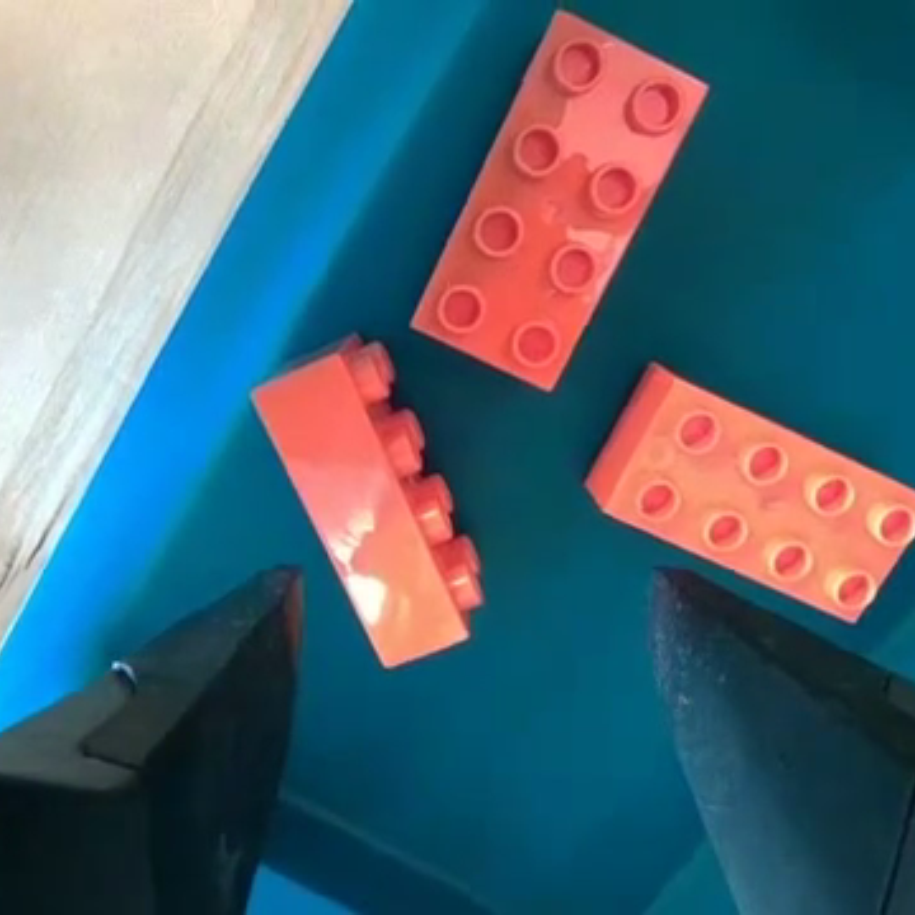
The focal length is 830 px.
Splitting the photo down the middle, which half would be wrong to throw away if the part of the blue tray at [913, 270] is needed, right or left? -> Right.
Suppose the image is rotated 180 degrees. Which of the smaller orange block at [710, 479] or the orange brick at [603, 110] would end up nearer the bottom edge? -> The orange brick.
